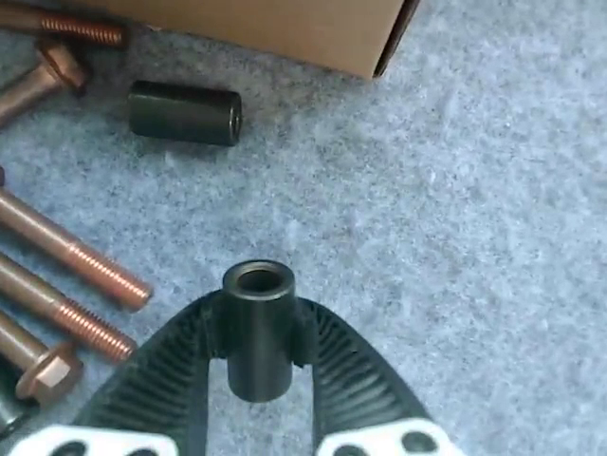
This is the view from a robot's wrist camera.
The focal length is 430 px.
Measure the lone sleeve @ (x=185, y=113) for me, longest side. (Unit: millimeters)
Approx. 35mm
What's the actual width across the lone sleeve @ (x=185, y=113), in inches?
Approx. 0.7in
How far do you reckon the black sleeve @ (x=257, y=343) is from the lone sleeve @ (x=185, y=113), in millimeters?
Approx. 77mm
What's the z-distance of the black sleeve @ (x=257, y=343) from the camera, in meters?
Approx. 0.108m
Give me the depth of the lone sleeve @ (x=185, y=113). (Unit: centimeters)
Approx. 13.8cm
